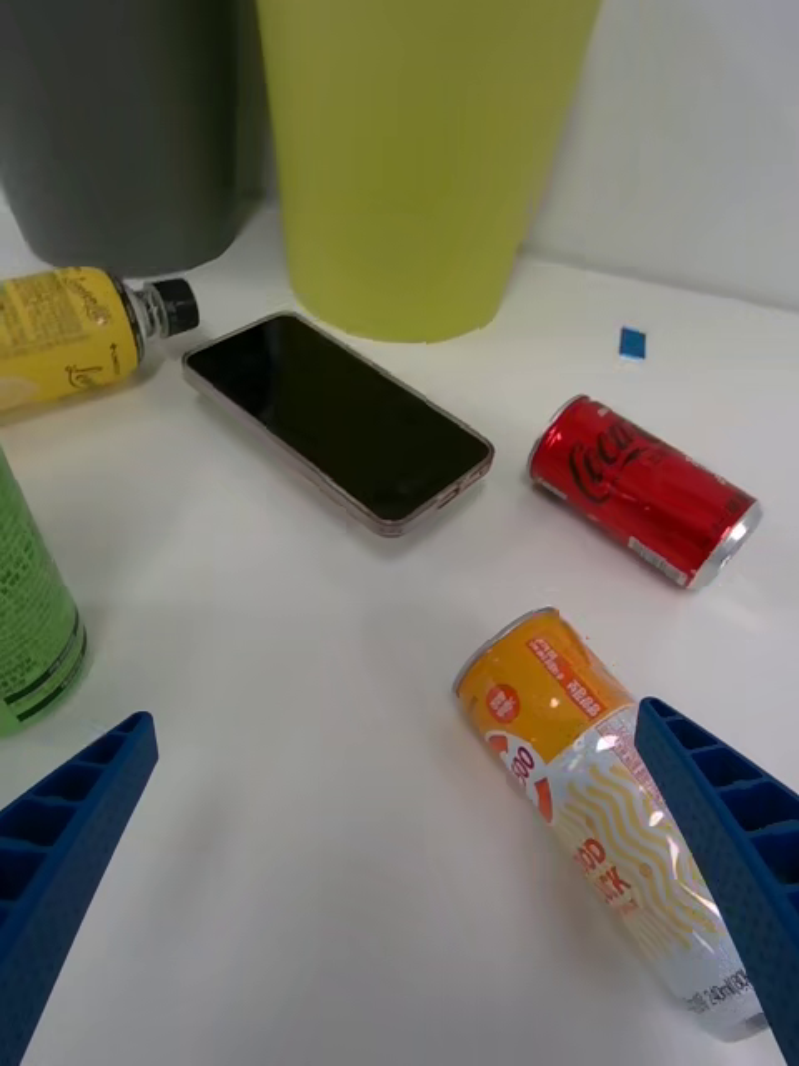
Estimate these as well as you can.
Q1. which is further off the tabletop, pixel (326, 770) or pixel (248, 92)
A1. Pixel (248, 92) is higher.

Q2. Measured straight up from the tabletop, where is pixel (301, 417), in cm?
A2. It's 3.8 cm up.

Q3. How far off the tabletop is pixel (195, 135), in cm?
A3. It's 8.9 cm up.

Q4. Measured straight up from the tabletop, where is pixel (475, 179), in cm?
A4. Its height is 10.7 cm.

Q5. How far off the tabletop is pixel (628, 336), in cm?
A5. It's 0.0 cm up.

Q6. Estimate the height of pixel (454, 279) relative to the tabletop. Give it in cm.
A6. Its height is 4.3 cm.

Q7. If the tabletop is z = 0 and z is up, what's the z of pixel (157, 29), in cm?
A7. It's 14.8 cm up.

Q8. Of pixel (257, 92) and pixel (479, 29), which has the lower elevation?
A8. It's pixel (257, 92).

